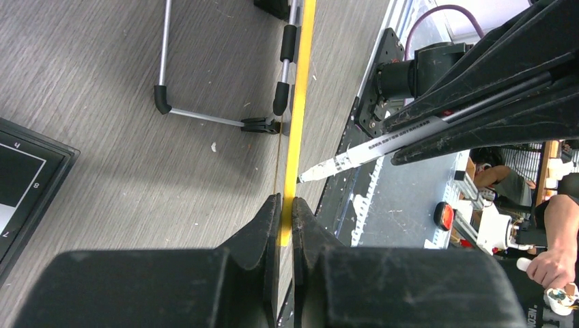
1. How far away from the viewer does the spot at (493, 178) sit? A rough figure will do. Spell it out.
Two hundred eighty-two centimetres.
2. I'd like to know which is nearer the camera: the spot at (81, 158) or the spot at (526, 245).
The spot at (81, 158).
3. Which has the larger depth value, the spot at (311, 173) or the spot at (242, 132)?
The spot at (242, 132).
4. Compute the depth of the spot at (388, 150) in camera coordinates. A rough figure will do. Spell it out.
Fourteen centimetres.
5. Is the spot at (31, 98) less than 10 centimetres out from the lens? Write 1 for yes and 0 for no.
0
6. what's the real distance the spot at (526, 245) to the spot at (388, 150)
A rough figure will do. Spell it out.
One hundred eight centimetres.
